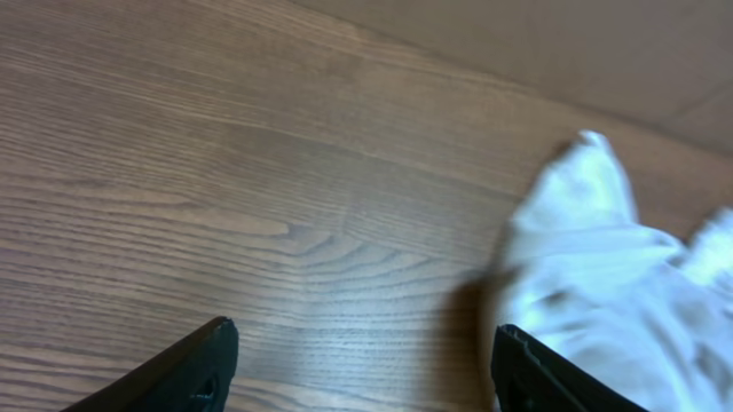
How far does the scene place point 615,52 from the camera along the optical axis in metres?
0.412

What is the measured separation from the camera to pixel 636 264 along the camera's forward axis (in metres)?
0.386

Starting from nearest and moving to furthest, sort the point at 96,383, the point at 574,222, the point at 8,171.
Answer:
the point at 96,383
the point at 8,171
the point at 574,222

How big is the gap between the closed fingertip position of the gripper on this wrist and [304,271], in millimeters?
221

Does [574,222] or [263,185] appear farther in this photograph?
[574,222]

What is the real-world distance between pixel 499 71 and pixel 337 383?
40.0cm

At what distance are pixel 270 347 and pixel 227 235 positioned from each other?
9.5cm

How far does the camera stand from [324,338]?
11.61 inches

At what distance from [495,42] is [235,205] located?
0.337m

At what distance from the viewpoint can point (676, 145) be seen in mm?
520

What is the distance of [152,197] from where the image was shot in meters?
0.296

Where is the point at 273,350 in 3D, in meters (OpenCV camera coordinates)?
(-0.072, 0.109, 0.281)

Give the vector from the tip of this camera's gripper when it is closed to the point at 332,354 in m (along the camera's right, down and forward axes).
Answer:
(-0.027, 0.082, 0.197)

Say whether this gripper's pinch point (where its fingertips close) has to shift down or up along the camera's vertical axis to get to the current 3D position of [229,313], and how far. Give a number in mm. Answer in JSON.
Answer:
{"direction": "down", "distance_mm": 47}

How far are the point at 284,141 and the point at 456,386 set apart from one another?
26.4cm

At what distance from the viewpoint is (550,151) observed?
0.444 m

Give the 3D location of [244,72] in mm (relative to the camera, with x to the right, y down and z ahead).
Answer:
(-121, -132, 363)

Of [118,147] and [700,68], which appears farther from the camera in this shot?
[700,68]

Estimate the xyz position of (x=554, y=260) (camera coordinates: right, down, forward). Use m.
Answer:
(0.183, 0.052, 0.362)

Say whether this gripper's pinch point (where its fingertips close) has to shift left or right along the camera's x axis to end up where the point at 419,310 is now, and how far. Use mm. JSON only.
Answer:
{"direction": "right", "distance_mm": 46}

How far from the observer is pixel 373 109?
39.1cm

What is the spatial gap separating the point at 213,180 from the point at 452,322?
24.2cm

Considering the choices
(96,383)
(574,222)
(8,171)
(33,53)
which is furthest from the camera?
(574,222)

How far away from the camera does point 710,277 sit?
0.436 m

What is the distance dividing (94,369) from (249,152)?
19.6cm

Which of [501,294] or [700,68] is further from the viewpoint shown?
[700,68]

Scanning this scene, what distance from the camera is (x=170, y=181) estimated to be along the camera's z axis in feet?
1.000
